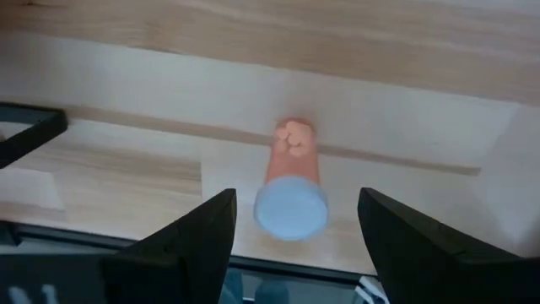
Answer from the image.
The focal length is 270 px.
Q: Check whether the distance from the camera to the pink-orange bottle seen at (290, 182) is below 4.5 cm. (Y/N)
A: N
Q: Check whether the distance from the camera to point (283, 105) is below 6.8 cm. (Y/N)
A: N
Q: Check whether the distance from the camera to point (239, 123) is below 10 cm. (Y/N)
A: N
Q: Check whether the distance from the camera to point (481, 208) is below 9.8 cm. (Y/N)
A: N
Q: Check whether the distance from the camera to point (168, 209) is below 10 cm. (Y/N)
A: N
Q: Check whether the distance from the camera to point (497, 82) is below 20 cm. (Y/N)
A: Y
